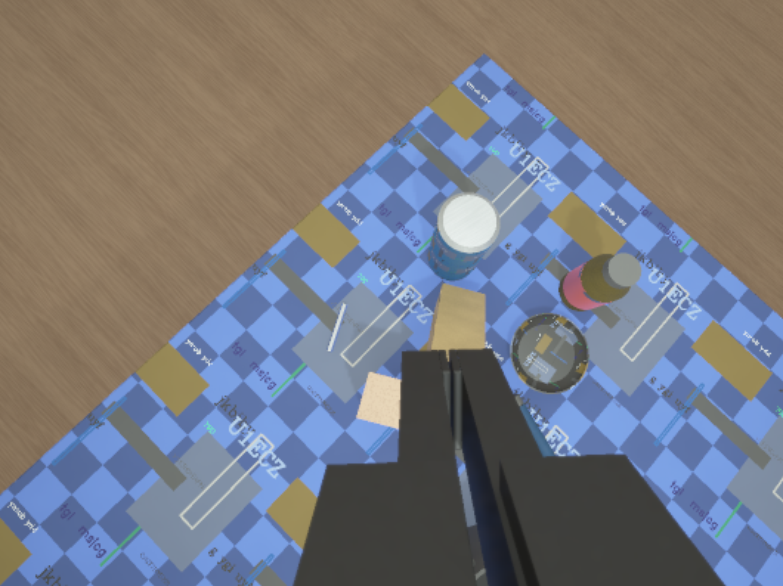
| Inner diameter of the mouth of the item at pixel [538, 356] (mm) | 80 |
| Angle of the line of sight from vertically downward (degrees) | 9 |
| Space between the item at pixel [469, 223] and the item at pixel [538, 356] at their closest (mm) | 75 |
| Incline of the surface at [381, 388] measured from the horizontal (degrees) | 0 |
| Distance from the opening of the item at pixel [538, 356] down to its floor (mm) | 12 |
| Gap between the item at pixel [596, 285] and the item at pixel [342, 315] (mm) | 227 |
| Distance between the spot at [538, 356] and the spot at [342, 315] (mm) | 210 |
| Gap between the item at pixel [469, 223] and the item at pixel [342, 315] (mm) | 96 |
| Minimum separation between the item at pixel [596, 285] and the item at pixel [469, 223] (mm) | 95 |
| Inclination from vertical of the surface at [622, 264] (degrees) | 90 |
